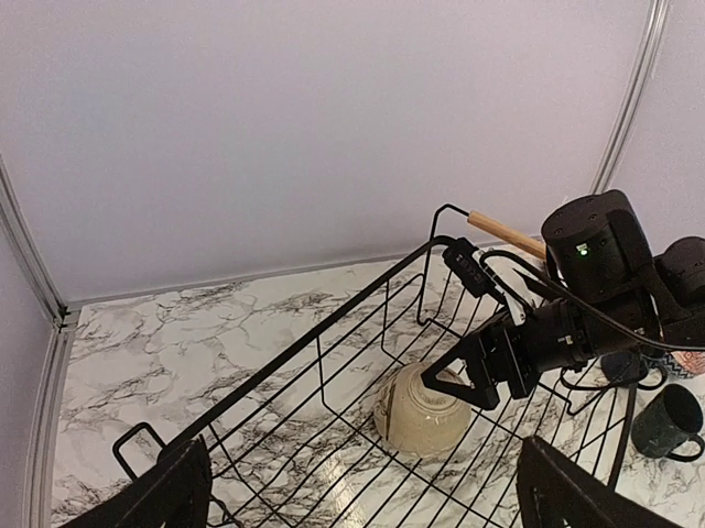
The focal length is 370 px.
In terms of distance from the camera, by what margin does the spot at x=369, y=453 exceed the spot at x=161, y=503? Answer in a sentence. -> The spot at x=369, y=453 sits 335 millimetres further back.
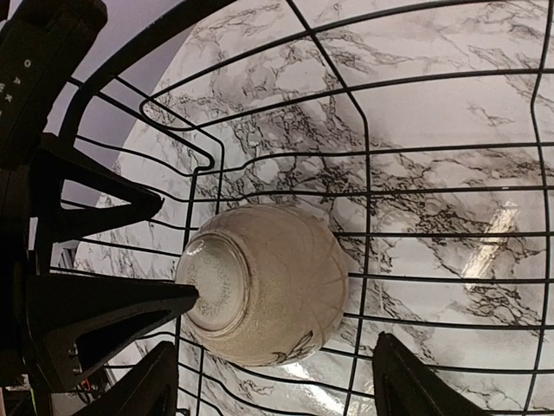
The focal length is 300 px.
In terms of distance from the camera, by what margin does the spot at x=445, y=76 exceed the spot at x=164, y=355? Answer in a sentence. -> The spot at x=445, y=76 sits 106 millimetres further back.
